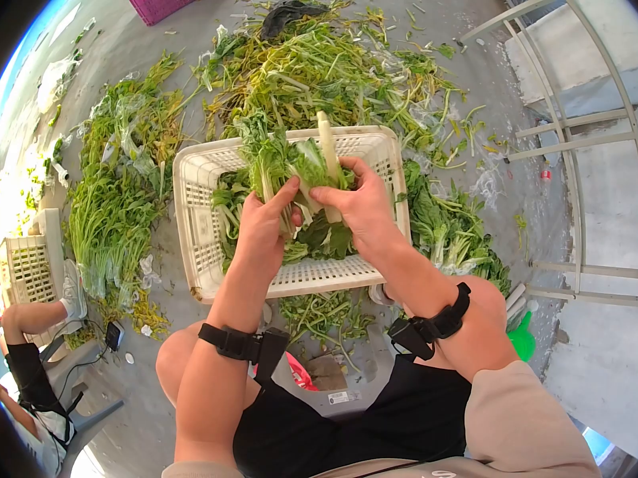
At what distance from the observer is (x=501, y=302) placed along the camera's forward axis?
0.311 m

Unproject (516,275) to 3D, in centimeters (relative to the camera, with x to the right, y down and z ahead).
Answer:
(97.7, 18.4, 92.1)

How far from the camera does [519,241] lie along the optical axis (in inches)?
37.06

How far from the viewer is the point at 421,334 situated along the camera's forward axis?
27.5 cm

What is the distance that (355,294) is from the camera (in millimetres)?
864

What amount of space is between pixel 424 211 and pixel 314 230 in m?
0.559

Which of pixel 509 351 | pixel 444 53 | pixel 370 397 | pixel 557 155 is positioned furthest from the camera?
pixel 557 155

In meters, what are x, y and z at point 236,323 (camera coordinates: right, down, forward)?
(-0.098, 0.098, 0.264)

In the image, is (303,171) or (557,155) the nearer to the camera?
(303,171)

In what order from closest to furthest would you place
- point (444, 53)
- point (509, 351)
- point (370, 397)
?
1. point (509, 351)
2. point (370, 397)
3. point (444, 53)

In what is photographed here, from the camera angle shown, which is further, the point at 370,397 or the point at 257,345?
the point at 370,397

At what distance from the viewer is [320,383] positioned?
2.774 feet

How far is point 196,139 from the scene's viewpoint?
0.767m

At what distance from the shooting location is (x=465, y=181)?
873mm

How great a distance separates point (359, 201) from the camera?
0.918 feet

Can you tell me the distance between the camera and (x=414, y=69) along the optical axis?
80.9 cm

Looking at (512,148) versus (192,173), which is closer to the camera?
(192,173)

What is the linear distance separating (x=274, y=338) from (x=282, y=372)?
1.336ft

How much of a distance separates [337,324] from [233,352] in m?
0.652

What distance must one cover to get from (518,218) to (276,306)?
3.990 ft

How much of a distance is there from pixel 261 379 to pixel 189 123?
87.7 cm

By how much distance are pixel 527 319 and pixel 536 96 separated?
124.6cm

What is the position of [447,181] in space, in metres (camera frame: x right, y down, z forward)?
(0.513, -0.237, 0.871)
